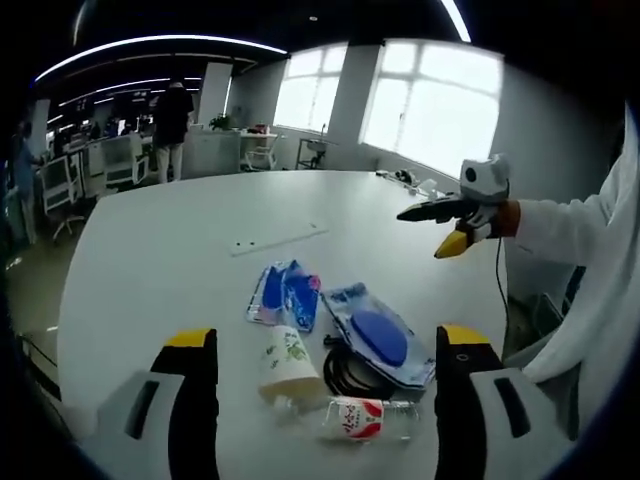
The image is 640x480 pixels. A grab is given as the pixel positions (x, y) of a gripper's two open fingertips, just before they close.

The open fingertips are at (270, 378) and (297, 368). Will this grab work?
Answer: No

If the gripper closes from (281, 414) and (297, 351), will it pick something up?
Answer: No

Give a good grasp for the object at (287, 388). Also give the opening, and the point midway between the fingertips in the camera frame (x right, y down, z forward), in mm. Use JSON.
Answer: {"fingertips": [[249, 377], [314, 355]], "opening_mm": 87, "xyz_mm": [-51, 151, 211]}

